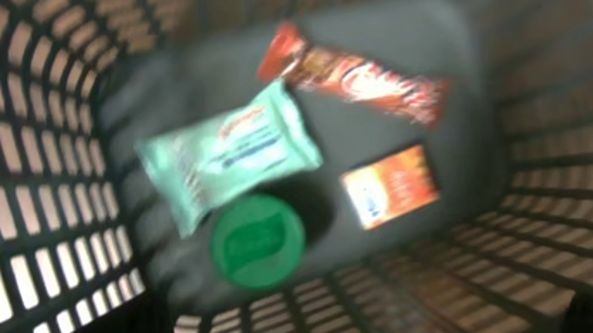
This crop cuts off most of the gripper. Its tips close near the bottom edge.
what sideways move puts the gripper in line with the pale green crinkly plastic packet at (248, 146)? Reply in plain English. 9.5 centimetres left to line up with the pale green crinkly plastic packet at (248, 146).
what sideways move puts the gripper in line with the orange packet at (390, 187)? Reply in plain English. 2.4 centimetres right to line up with the orange packet at (390, 187).
how far forward must the claw go to be level with the pale green crinkly plastic packet at (248, 146)
Tell me briefly. Looks like 27.5 centimetres.
What is the forward (approach-axis) distance from the jaw tips to the orange packet at (390, 187)? Tell me briefly. Approximately 28.1 centimetres.
